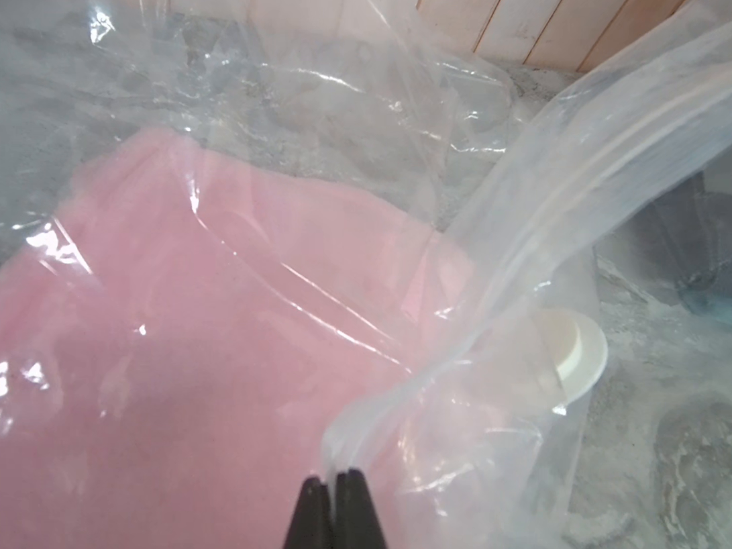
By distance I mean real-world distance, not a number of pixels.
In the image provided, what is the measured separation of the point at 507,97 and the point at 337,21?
0.511ft

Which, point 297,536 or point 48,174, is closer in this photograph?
point 297,536

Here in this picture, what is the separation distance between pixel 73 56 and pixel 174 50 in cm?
6.2

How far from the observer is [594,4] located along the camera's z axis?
0.42 metres

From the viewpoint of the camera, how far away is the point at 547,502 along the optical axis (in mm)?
233

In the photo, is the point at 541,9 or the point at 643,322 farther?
the point at 541,9

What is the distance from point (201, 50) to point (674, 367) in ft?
1.20

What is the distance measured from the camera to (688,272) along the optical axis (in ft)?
0.97

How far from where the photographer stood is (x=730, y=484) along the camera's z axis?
270 mm

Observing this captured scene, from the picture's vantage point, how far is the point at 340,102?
0.32 m

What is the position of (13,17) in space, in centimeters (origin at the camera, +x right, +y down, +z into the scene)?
(-22.9, -15.6, 26.4)

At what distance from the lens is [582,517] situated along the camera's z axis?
233 mm

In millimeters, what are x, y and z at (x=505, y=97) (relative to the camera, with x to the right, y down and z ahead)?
(116, -140, 377)

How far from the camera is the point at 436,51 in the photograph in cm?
38.5

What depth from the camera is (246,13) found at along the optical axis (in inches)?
13.06

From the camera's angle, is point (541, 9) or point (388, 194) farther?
point (541, 9)

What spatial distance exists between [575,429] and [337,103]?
0.786 ft
